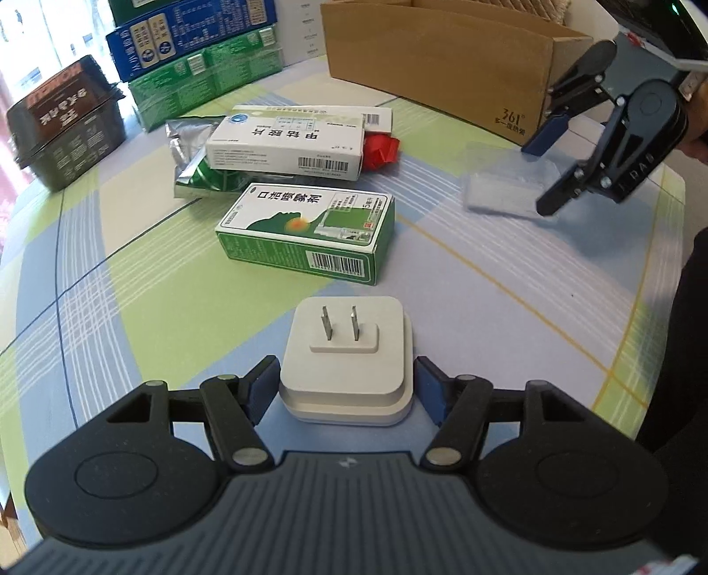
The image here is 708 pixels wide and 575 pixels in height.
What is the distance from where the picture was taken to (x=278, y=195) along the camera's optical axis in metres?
0.218

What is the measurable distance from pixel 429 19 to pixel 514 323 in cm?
32.3

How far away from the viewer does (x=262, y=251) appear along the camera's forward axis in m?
0.207

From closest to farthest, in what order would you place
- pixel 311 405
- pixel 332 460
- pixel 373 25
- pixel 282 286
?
1. pixel 332 460
2. pixel 311 405
3. pixel 282 286
4. pixel 373 25

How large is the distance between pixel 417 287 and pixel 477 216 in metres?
0.088

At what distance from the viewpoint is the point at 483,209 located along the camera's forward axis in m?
0.239

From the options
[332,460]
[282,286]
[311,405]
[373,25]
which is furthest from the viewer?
[373,25]

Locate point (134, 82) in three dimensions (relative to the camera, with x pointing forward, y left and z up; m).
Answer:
(0.339, 0.320, 0.302)

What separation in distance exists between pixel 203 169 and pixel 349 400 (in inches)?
8.35

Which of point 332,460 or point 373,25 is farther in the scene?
point 373,25

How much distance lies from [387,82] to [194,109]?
0.302 meters

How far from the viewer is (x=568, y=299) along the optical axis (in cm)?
18.9

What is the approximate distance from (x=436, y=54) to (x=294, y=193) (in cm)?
25.0

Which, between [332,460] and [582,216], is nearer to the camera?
[332,460]

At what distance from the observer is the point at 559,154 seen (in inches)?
11.65

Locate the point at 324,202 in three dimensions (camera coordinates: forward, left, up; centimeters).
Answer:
(21.0, 1.8, 5.5)

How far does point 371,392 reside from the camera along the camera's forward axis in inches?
5.01

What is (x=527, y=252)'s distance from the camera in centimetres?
21.6

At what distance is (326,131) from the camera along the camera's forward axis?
23.1 cm

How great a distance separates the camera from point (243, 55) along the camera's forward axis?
41.6cm

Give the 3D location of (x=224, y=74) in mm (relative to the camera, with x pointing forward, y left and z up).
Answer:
(420, 202, 338)

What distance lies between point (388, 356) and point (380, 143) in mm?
187

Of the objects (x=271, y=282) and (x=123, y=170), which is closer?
(x=271, y=282)
